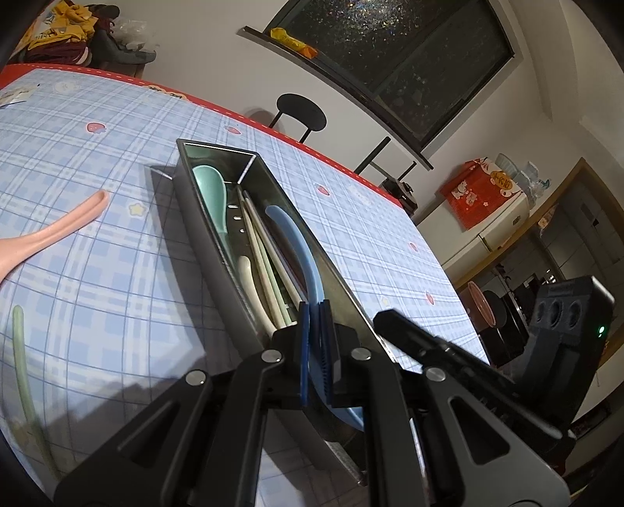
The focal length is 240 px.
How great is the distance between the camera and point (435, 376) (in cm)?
6.5

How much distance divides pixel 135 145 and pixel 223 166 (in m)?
0.108

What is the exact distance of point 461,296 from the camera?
0.944 metres

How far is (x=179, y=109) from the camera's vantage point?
0.948 ft

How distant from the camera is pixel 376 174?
5.150ft

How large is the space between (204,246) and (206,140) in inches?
8.20

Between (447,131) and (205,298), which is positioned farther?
(447,131)

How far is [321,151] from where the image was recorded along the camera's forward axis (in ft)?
4.387

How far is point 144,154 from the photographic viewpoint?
0.622 ft

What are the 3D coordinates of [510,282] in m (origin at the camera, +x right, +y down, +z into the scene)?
(2.834, 0.460, 2.543)

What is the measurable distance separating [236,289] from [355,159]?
148.0cm

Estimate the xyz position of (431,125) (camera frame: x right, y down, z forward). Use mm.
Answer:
(907, -951, 1489)

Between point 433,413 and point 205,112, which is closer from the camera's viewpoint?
point 433,413

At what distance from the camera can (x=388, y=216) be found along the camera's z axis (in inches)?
21.54

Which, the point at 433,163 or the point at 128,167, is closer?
the point at 128,167

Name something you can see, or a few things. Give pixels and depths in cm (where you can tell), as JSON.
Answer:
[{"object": "mint spoon", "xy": [212, 187], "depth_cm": 20.1}, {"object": "pink spoon", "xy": [51, 238]}, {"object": "long metal tray", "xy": [272, 187], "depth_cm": 22.7}, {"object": "blue spoon", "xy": [300, 249], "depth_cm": 13.1}, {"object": "checked table", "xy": [97, 273]}]

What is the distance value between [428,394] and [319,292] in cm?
7.6

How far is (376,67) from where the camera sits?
1068 millimetres
